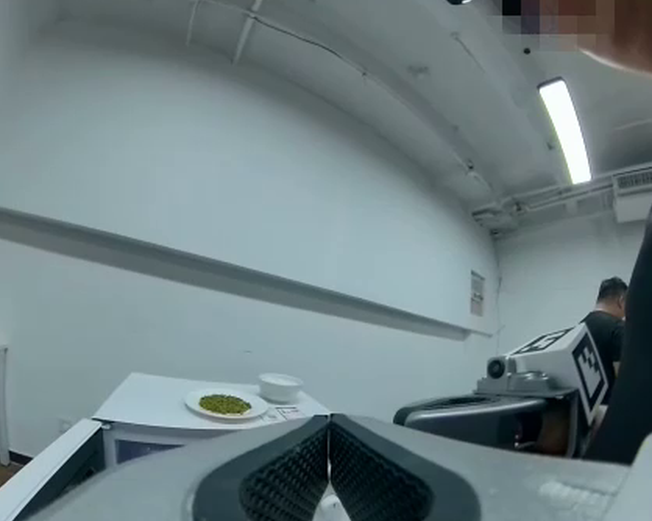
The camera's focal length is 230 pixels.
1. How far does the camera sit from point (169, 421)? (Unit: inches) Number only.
10.3
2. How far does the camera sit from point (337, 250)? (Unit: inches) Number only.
67.3
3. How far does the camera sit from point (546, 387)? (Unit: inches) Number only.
4.4
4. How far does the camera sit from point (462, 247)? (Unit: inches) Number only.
105.1
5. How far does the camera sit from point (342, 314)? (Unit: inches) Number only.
70.8
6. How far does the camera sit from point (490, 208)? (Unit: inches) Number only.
110.5
